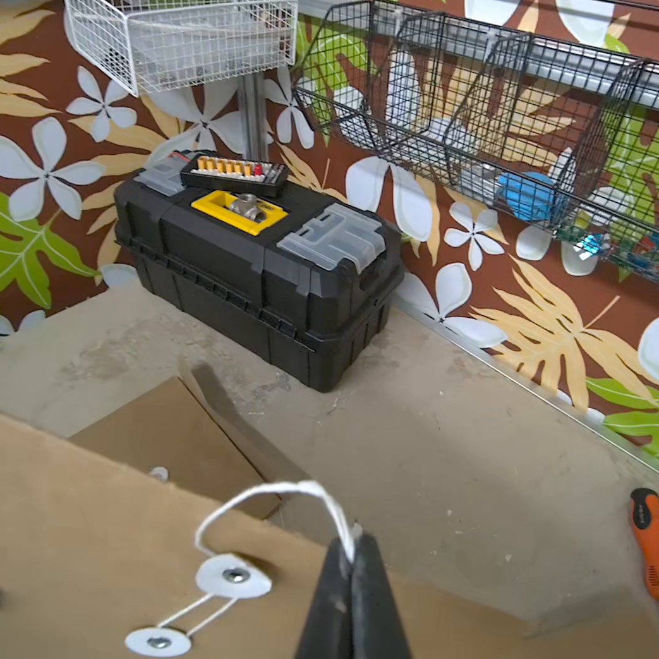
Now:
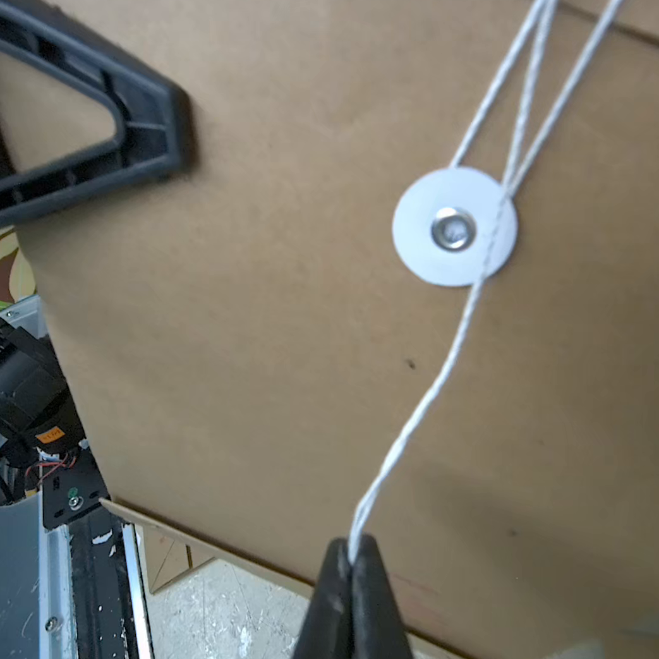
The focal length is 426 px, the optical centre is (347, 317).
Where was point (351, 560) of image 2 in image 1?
on the gripper
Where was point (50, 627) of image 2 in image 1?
out of view
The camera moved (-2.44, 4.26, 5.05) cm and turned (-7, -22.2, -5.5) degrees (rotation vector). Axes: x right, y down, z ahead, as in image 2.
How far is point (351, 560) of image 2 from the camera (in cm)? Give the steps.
Same point in image 1: it moves with the camera, so can't triangulate
Depth ≈ 8.5 cm
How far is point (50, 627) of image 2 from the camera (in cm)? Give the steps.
Same point in image 1: out of view, so can't triangulate
Depth ≈ 37.2 cm
